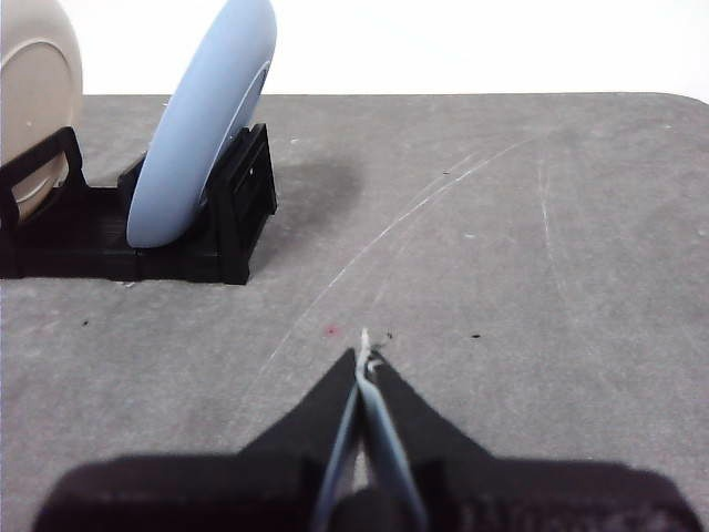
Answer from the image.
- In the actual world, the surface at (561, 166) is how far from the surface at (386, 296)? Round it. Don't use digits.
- twenty-eight centimetres
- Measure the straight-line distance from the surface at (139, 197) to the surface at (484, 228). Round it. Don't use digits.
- twenty-six centimetres
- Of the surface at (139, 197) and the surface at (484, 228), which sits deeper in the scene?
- the surface at (484, 228)
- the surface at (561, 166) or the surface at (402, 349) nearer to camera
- the surface at (402, 349)
